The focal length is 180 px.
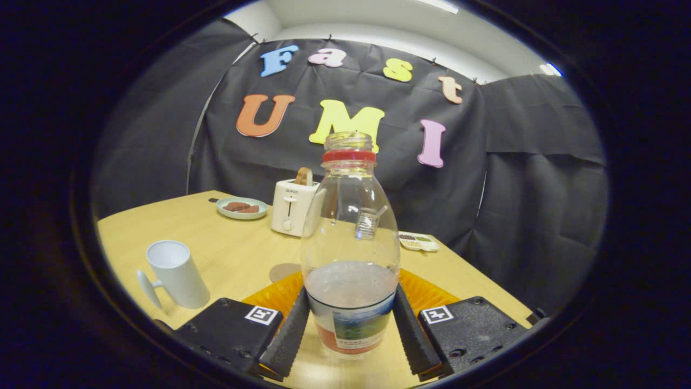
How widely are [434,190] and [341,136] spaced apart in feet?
2.92

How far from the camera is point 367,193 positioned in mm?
94

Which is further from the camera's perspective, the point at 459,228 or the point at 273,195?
the point at 459,228

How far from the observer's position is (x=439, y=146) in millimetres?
839

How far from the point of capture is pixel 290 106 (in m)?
0.77

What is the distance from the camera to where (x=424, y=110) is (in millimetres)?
824

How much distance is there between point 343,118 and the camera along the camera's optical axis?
800 mm

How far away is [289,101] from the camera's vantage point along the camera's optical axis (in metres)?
0.77

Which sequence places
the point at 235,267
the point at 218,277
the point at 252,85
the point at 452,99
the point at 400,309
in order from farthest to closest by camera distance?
1. the point at 452,99
2. the point at 252,85
3. the point at 235,267
4. the point at 218,277
5. the point at 400,309

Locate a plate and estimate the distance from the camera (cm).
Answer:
(242, 207), 56.4 cm

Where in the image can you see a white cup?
(175, 273)

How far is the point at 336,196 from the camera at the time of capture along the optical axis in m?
0.09

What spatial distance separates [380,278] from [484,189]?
1130mm

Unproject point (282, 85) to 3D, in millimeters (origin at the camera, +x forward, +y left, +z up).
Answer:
(751, 394, 764)

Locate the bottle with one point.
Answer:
(350, 253)

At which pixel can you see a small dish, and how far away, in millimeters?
[418,241], 598 millimeters

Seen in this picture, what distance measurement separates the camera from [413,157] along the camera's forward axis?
83.4 cm

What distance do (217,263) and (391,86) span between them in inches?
45.77

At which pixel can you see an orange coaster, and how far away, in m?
[426, 294], 0.090 m

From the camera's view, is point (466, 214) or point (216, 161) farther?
point (466, 214)

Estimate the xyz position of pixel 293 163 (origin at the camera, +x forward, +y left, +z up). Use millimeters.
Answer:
(796, 272, 207)

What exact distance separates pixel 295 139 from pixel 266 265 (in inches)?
27.84

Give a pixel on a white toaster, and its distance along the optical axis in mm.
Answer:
(291, 207), 462 mm
